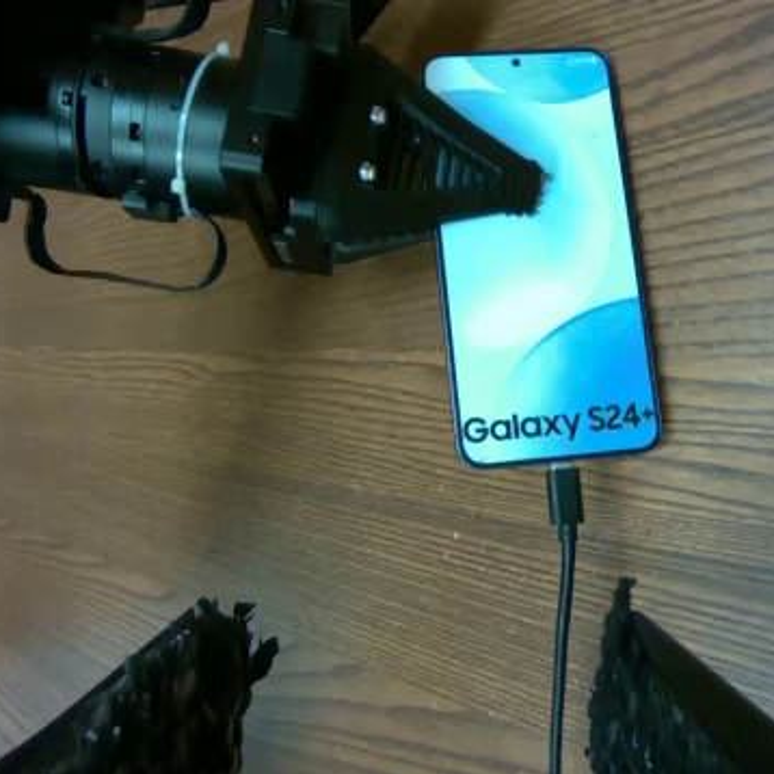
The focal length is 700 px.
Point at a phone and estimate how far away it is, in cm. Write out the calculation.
Position in the image: (550, 349)
Endpoints: (519, 52), (562, 458)
Size in pixels = sqrt((562 - 519)**2 + (458 - 52)**2) = 408 px
Real size ~ 15.9 cm
Depth = focal length * real size / size in pixels = 700 * 15.9 / 408 = 27.3 cm
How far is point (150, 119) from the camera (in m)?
0.232
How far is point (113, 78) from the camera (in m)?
0.231
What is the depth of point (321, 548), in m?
0.386
